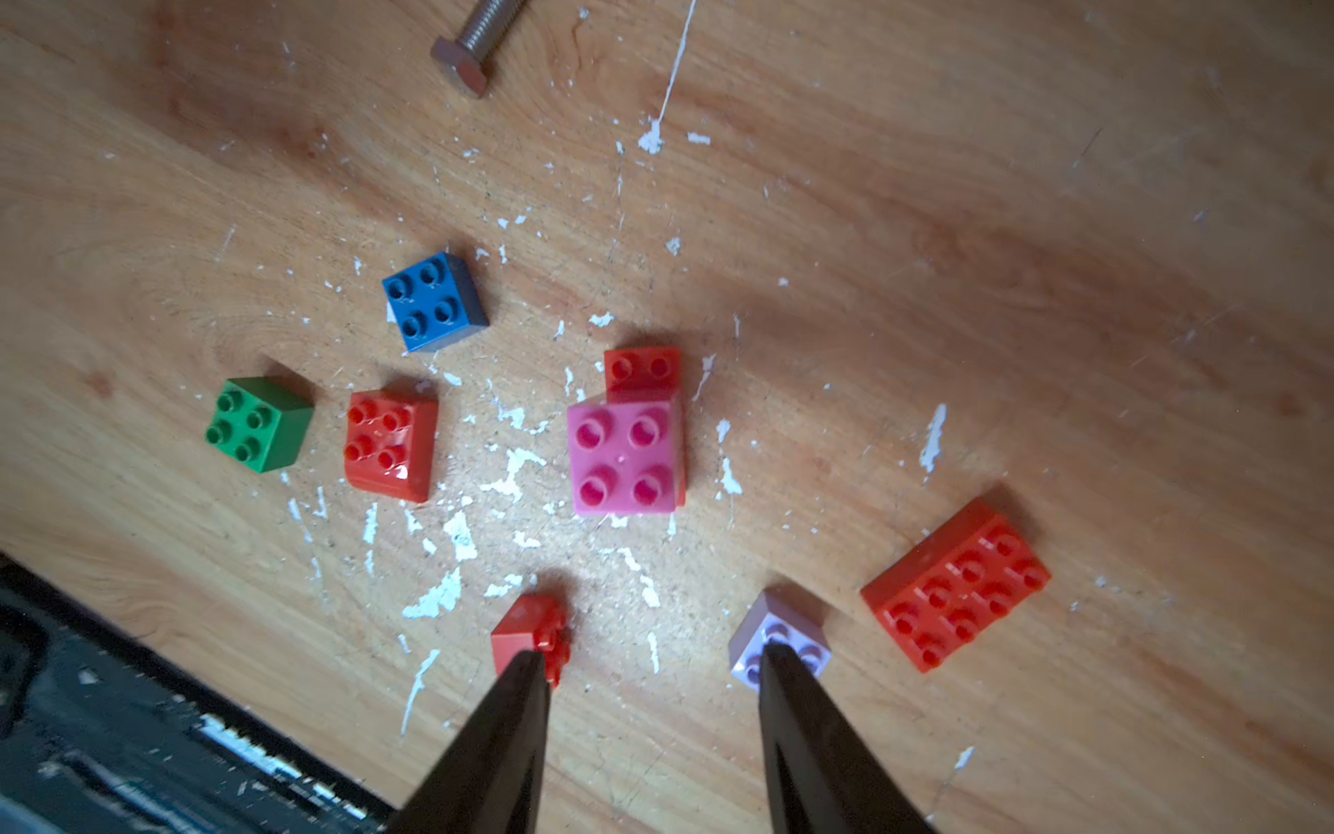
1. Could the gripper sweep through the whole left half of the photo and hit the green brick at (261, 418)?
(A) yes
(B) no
A
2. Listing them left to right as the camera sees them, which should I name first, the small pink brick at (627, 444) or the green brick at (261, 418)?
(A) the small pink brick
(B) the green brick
B
